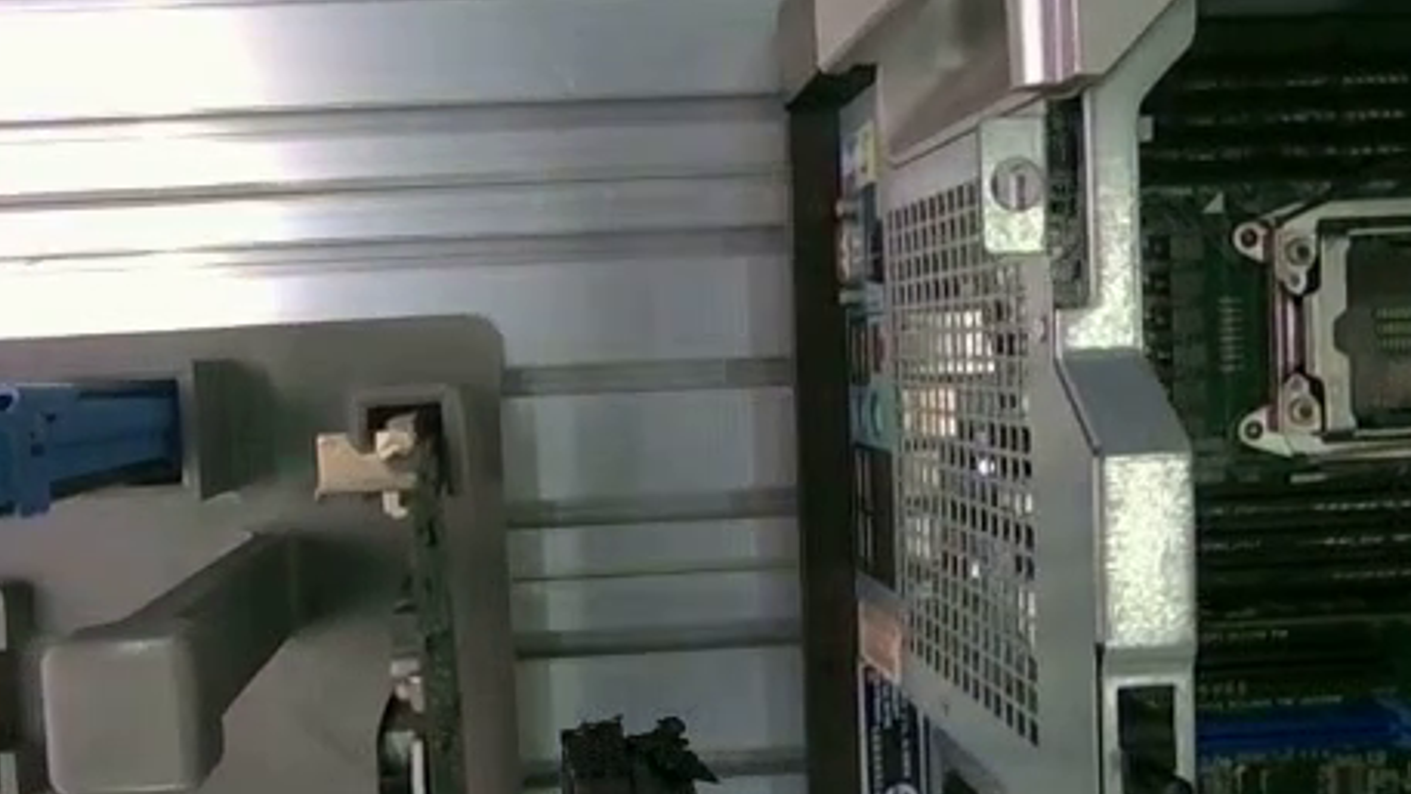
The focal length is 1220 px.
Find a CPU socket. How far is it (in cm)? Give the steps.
Pixel: (1409, 304)
Endpoints: (1393, 199), (1400, 455)
Span in pixels = √((1400 - 1393)² + (455 - 199)²) = 256 px
Real span ≈ 7.5 cm
Depth = focal length × real span / span in pixels = 1220 × 7.5 / 256 = 35.7 cm
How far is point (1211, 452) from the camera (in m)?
0.352
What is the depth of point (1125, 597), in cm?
20.1
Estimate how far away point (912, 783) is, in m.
0.355
